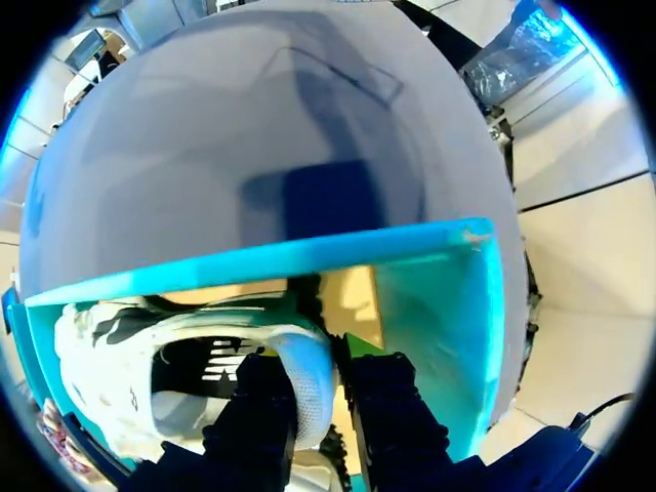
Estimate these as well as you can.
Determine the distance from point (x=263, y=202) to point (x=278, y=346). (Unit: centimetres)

15

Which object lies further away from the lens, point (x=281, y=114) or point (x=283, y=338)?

point (x=281, y=114)

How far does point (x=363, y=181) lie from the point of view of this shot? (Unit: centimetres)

20

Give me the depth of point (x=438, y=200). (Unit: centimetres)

20

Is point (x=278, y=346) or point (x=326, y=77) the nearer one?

point (x=278, y=346)

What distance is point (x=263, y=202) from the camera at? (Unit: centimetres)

19

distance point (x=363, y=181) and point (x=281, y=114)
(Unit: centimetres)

12

